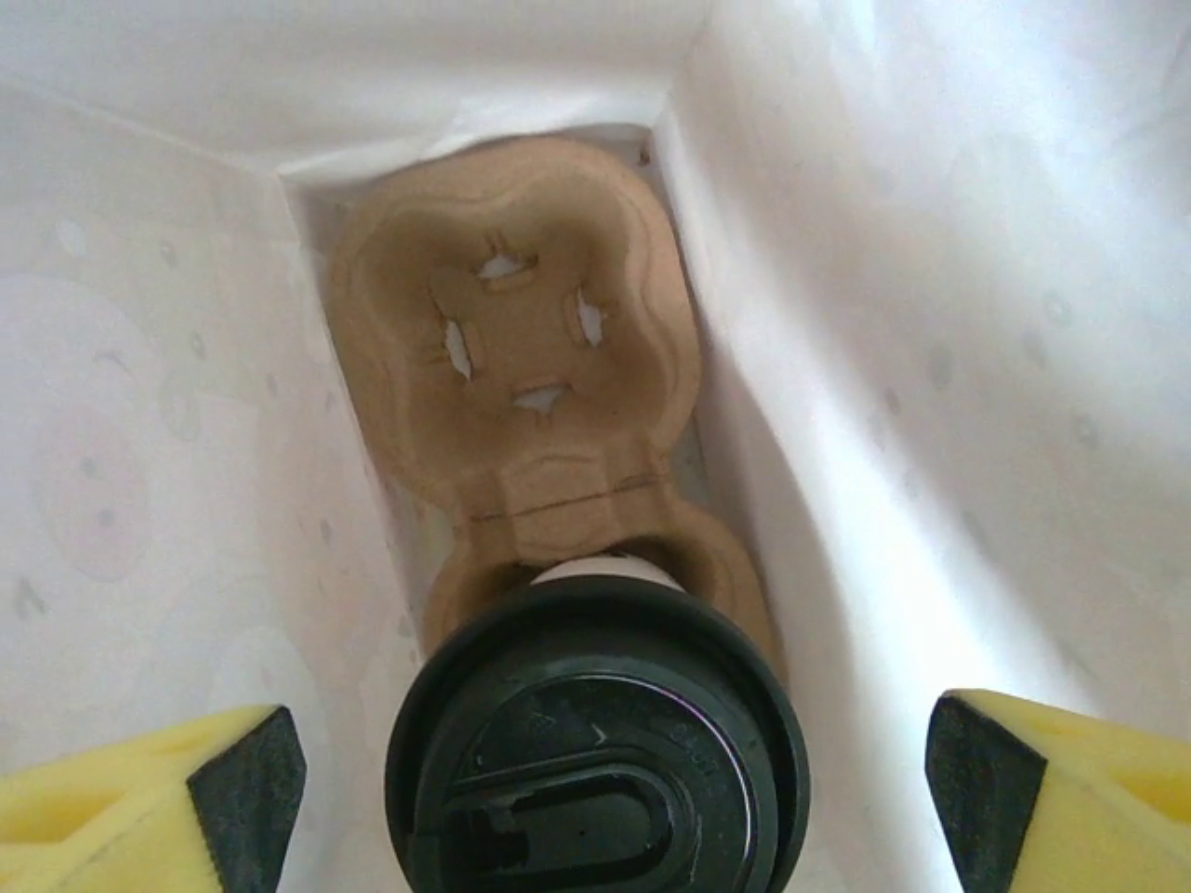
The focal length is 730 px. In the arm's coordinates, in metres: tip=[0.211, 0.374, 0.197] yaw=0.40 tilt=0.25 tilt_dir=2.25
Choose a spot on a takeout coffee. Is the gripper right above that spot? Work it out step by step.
Takeout coffee: at (596, 728)
Spot straight below the gripper: (630, 575)
Error right in the picture ≈ -0.006 m
Error up in the picture ≈ -0.026 m
Picture right, in the arm's axes = (cos(yaw), sin(yaw)) = (cos(0.40), sin(0.40)) = (0.921, 0.389)
Picture up, in the arm's axes = (-sin(yaw), cos(yaw)) = (-0.389, 0.921)
Move = error right · picture right + error up · picture up = -0.006 · (0.921, 0.389) + (-0.026) · (-0.389, 0.921) = (0.005, -0.026) m
Target = tip + move = (0.211, 0.374) + (0.005, -0.026) = (0.216, 0.348) m
Distance to move = √(0.005² + (-0.026)²) = 0.026 m
Lined up (within 0.02 m)? 0.026 ≥ 0.02, so no
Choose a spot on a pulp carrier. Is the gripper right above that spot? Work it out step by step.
Pulp carrier: at (512, 356)
Spot straight below the gripper: (630, 575)
Error right in the picture ≈ -0.045 m
Error up in the picture ≈ 0.038 m
Picture right, in the arm's axes = (cos(yaw), sin(yaw)) = (cos(0.40), sin(0.40)) = (0.921, 0.389)
Picture up, in the arm's axes = (-sin(yaw), cos(yaw)) = (-0.389, 0.921)
Move = error right · picture right + error up · picture up = -0.045 · (0.921, 0.389) + 0.038 · (-0.389, 0.921) = (-0.056, 0.017) m
Target = tip + move = (0.211, 0.374) + (-0.056, 0.017) = (0.155, 0.391) m
Distance to move = √((-0.056)² + 0.017²) = 0.059 m
Lined up (within 0.02 m)? 0.059 ≥ 0.02, so no
